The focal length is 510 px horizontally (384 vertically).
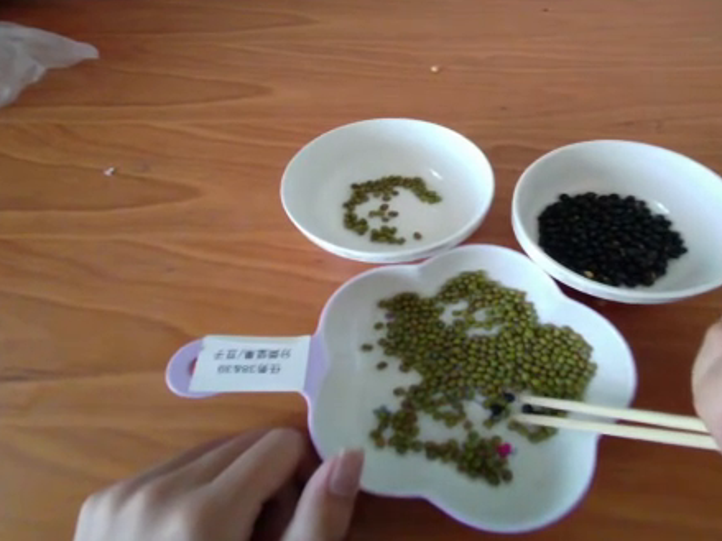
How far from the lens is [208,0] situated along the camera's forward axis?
17.79 inches

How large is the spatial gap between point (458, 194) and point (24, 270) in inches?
10.77

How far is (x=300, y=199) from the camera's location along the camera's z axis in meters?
0.295

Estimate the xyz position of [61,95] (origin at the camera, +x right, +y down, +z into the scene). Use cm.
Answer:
(-24.8, -19.0, 41.2)

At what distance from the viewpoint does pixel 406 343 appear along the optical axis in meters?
0.291

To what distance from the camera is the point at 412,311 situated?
0.975 ft

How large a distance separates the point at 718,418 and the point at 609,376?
9.8 centimetres

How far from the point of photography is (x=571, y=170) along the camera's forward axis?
0.287m

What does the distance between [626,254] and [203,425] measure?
0.811ft

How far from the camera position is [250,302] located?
12.74 inches

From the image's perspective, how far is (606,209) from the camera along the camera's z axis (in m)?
0.297

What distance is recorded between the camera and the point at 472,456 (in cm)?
26.8

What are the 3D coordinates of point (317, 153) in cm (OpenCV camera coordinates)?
(-2.6, -9.0, 29.1)

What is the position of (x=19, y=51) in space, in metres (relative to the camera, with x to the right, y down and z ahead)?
(-0.283, -0.236, 0.400)

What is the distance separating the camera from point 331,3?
43.2cm
